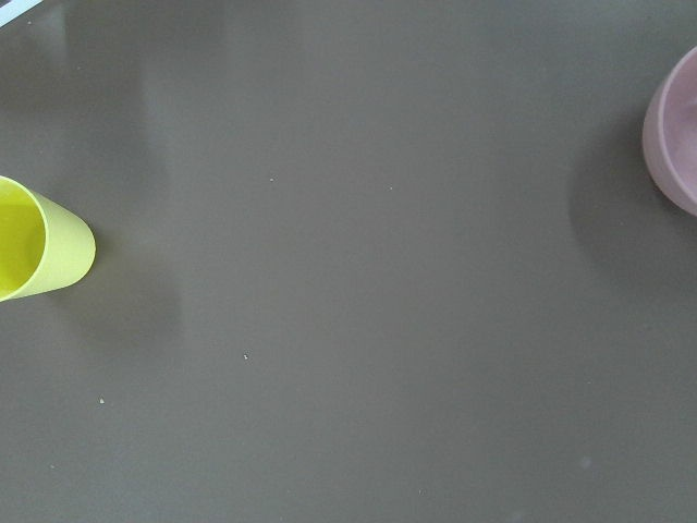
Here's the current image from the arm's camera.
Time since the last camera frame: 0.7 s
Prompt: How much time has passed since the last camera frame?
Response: 0.7 s

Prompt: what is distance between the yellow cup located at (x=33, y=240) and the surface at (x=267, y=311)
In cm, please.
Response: 17.7

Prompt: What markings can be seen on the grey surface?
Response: The grey surface has a few tiny pale specks scattered across it.

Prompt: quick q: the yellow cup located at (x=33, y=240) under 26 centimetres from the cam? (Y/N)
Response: N

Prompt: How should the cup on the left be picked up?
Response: Grip its sides gently

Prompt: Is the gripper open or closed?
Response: Can't tell, no gripper is visible

